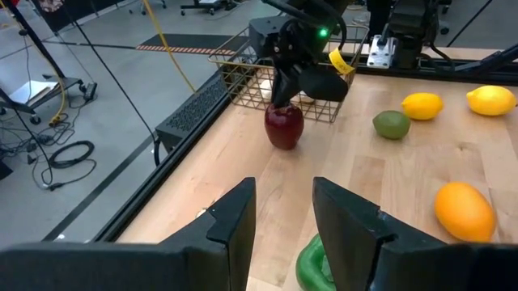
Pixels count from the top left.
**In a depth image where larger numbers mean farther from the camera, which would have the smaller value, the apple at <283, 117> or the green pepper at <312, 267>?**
The green pepper.

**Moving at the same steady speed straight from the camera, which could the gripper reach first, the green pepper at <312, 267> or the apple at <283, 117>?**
The green pepper.

